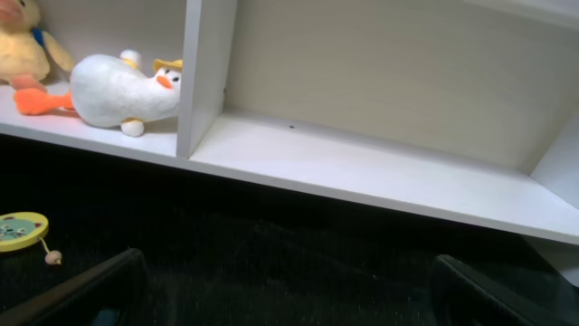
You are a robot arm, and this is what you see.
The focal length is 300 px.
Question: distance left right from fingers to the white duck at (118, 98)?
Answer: left 17.0 cm

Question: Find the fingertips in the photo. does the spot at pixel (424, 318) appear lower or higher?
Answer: lower

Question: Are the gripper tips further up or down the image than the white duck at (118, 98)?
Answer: down

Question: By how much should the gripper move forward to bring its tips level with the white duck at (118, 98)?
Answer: about 20.7 cm

